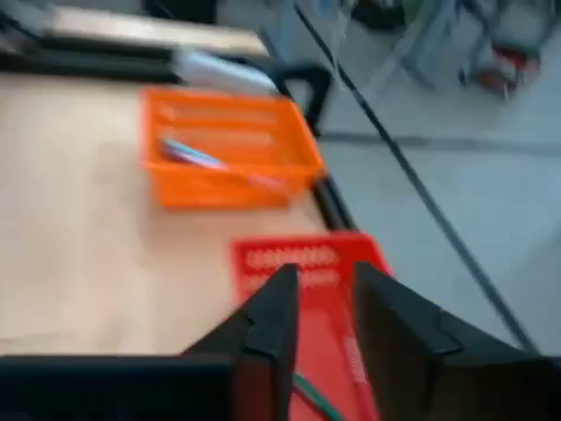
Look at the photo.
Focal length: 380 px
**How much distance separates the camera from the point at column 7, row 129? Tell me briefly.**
The point at column 7, row 129 lies at roughly 357mm from the camera.

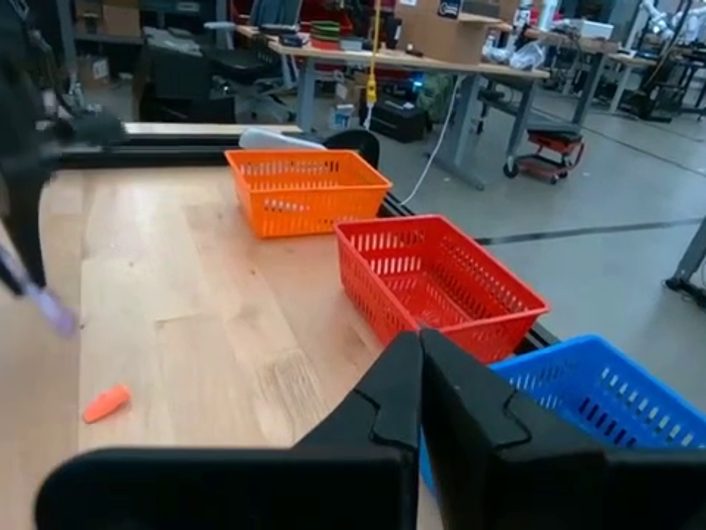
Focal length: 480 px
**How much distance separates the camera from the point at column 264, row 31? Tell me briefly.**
The point at column 264, row 31 lies at roughly 2418mm from the camera.

